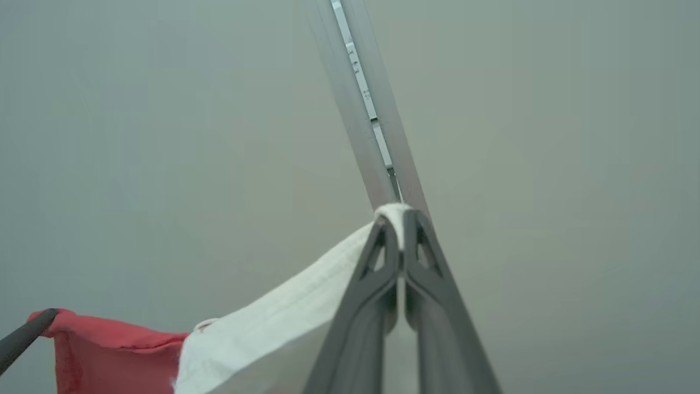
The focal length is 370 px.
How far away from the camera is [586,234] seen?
49.3cm

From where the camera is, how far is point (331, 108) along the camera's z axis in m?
0.545

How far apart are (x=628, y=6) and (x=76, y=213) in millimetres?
917

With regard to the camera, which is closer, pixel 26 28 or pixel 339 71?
pixel 339 71

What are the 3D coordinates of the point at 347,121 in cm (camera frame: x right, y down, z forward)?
(-0.3, -11.0, 54.4)

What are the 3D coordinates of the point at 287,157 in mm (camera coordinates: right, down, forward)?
(-94, -60, 575)

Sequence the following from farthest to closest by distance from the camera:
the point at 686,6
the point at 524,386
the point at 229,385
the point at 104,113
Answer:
the point at 104,113, the point at 524,386, the point at 686,6, the point at 229,385

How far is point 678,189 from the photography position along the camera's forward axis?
1.477 feet

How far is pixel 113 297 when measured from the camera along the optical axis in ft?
2.324

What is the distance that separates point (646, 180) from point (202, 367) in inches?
22.17

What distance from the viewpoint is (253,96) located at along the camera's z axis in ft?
1.873

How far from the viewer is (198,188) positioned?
623mm

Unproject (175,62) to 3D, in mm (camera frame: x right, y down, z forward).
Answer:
(-268, -207, 592)

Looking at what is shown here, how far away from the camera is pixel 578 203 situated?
48.8 centimetres

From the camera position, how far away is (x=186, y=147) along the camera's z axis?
0.614 metres

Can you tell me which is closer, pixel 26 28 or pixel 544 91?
pixel 544 91

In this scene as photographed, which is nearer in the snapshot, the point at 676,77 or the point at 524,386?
the point at 676,77

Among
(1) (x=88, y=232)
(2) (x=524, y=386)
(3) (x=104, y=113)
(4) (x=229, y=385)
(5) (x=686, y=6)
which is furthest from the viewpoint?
(1) (x=88, y=232)

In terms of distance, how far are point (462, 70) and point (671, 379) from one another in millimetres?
557

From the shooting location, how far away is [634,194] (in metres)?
0.466

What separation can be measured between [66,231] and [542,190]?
0.809m

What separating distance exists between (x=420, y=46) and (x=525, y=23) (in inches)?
5.54

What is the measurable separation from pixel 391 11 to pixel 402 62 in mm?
69
